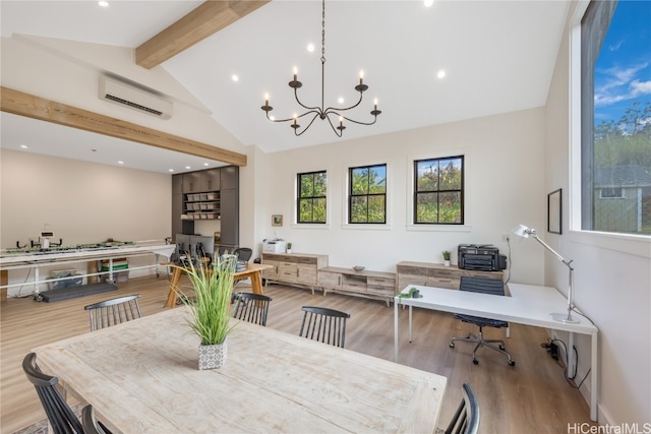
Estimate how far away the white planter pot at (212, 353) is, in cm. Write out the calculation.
Opposite edges: (226, 340), (199, 369)
Actual span ≈ 20.8 cm
Apparent span = √((226 - 199)² + (369 - 340)²) = 40 px
Focal length ≈ 260 px
Depth = focal length × actual span / apparent span = 260 × 20.8 / 40 = 135.2 cm
